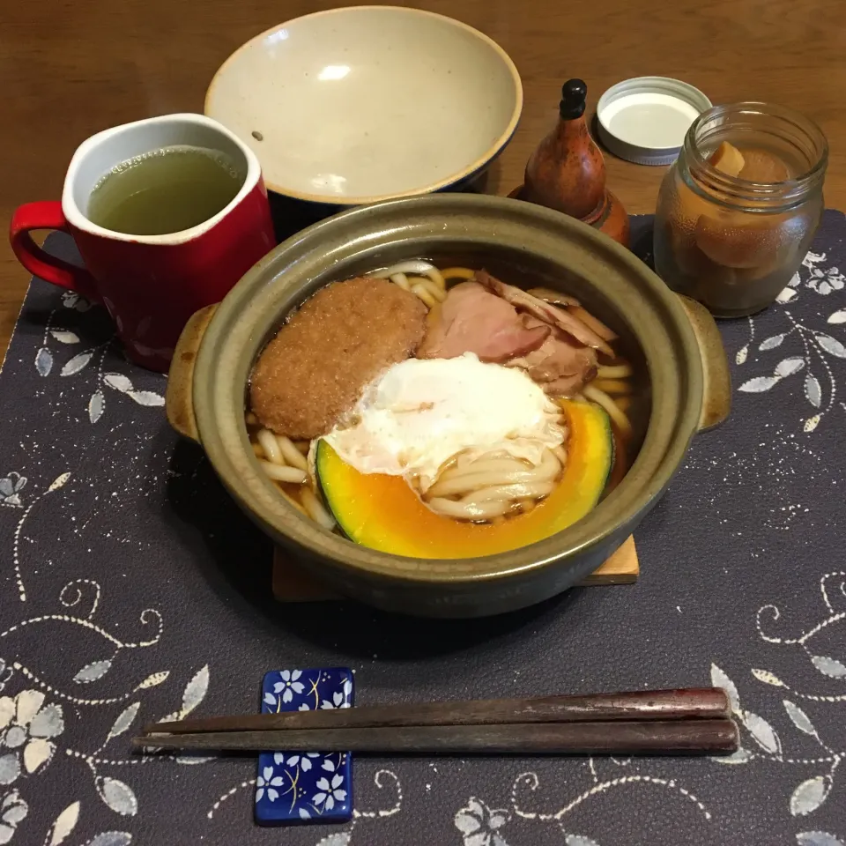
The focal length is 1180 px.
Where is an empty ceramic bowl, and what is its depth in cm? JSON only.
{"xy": [369, 104], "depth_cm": 66.5}
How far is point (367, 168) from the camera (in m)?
0.638
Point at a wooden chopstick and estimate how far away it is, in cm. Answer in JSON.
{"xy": [480, 737], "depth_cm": 44.5}
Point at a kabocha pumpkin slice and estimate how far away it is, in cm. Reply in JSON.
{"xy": [454, 538], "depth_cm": 45.4}
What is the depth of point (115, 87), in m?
0.744
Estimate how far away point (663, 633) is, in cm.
48.2
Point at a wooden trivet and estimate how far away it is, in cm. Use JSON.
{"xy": [315, 590], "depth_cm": 48.6}
